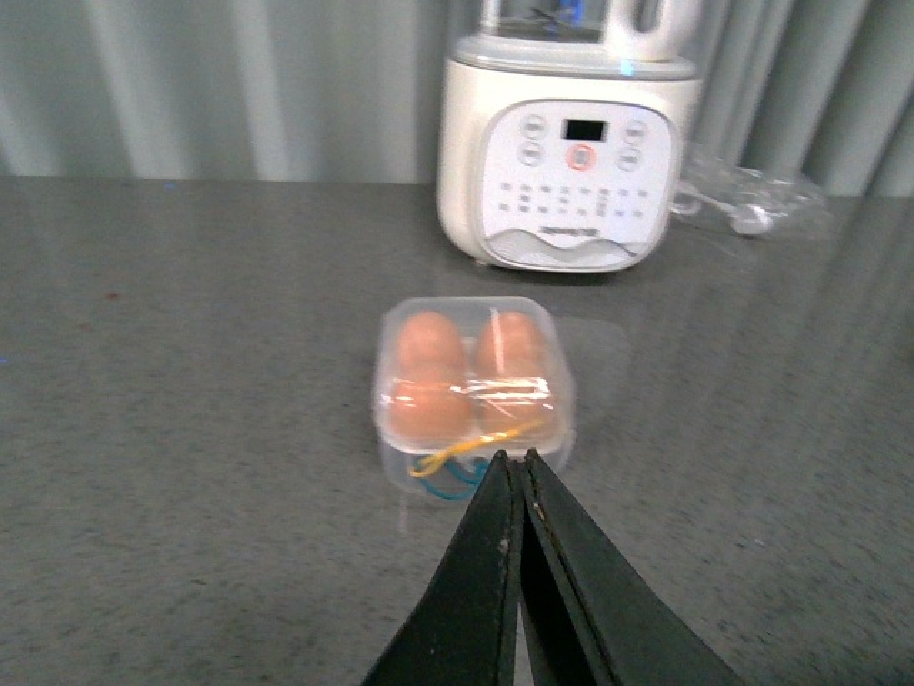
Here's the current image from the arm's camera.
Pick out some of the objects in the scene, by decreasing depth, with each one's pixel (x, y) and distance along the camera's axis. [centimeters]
- clear plastic bag: [711, 193], 62.7 cm
- brown egg: [509, 336], 31.7 cm
- brown egg: [426, 339], 31.3 cm
- clear plastic egg container: [459, 382], 28.4 cm
- brown egg: [504, 403], 27.5 cm
- brown egg: [427, 406], 27.1 cm

